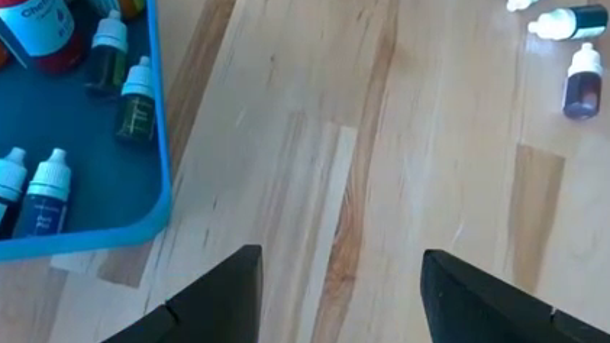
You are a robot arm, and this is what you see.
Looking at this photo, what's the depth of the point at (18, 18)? about 0.205 metres
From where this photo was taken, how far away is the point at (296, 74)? about 0.272 metres
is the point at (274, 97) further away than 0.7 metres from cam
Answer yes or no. no
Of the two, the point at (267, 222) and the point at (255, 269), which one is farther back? the point at (267, 222)
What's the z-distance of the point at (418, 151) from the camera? about 0.267 metres
